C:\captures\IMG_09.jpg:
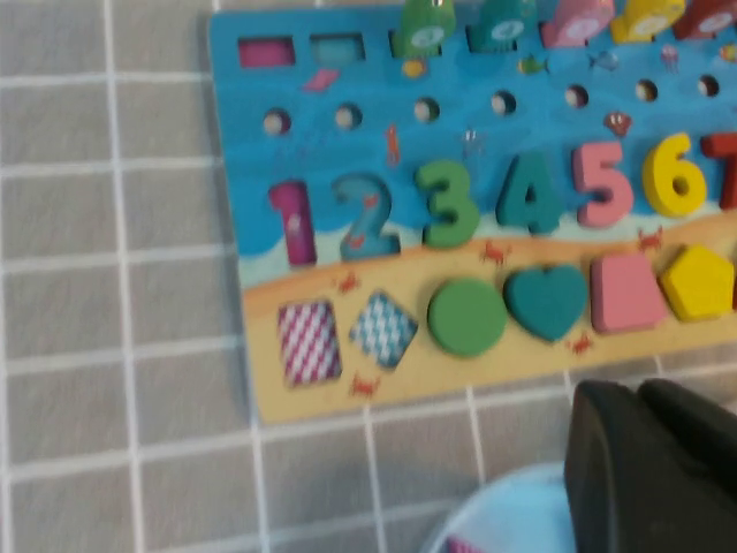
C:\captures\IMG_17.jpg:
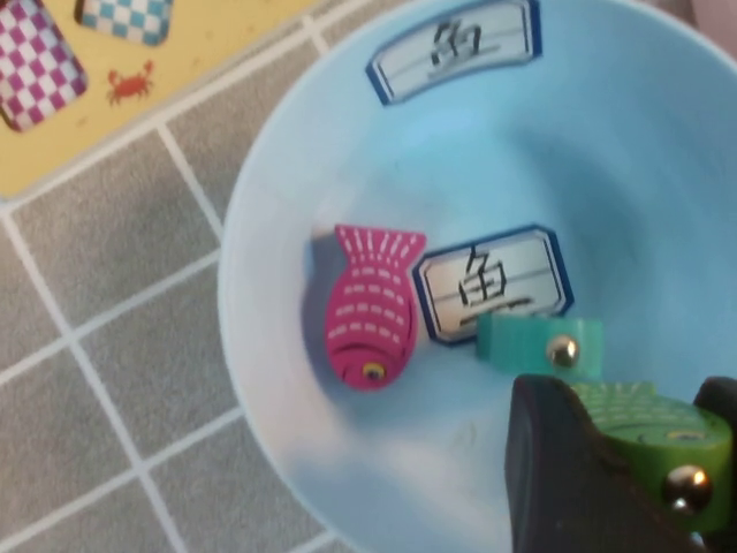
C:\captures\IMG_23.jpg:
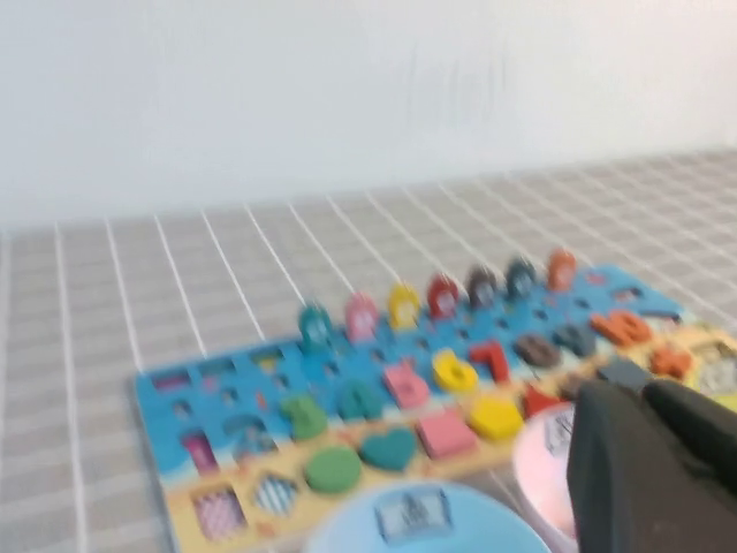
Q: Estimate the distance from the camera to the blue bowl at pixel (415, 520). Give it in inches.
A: about 14.4 inches
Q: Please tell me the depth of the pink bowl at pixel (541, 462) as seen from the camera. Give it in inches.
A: about 15.7 inches
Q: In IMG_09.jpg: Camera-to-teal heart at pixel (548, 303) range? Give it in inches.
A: about 12.3 inches
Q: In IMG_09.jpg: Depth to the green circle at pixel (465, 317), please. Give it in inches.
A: about 12.0 inches
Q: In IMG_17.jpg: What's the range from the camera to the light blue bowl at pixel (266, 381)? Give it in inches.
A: about 5.7 inches
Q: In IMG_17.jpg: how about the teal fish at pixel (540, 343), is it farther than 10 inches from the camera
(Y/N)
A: N
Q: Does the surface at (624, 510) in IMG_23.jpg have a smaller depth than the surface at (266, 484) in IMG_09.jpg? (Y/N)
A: Y
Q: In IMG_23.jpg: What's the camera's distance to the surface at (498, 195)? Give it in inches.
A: about 32.5 inches
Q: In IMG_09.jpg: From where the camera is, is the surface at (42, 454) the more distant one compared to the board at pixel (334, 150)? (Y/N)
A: N
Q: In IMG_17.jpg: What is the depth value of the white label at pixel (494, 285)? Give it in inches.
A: about 7.1 inches
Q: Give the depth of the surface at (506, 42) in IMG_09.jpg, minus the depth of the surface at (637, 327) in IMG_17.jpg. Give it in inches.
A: 6.4 inches
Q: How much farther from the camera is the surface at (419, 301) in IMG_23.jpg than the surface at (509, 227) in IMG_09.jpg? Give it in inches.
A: 9.1 inches
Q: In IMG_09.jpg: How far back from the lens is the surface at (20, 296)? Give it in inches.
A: about 11.2 inches
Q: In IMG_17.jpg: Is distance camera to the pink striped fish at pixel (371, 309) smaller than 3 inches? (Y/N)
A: N
